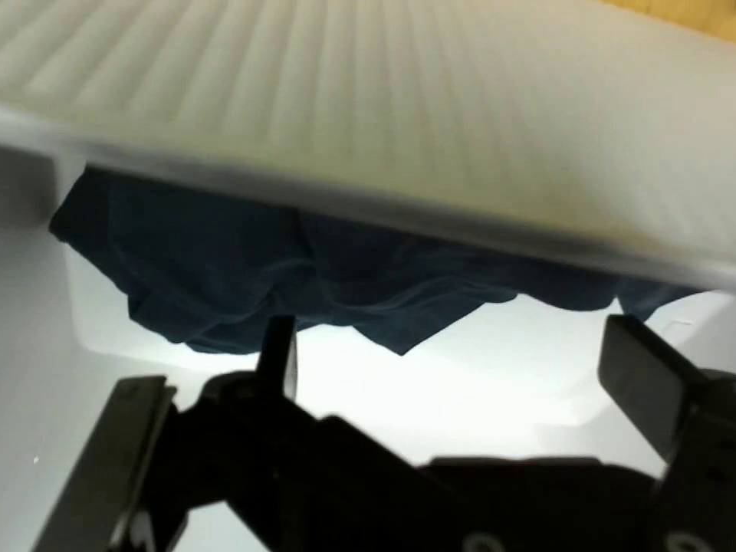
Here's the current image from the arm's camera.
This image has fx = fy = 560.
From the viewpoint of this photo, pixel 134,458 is 9.2 centimetres away.
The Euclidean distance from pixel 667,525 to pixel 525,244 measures 4.2 centimetres.
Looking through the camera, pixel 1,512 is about 28.3 centimetres away.
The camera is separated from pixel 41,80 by 7.9 centimetres.
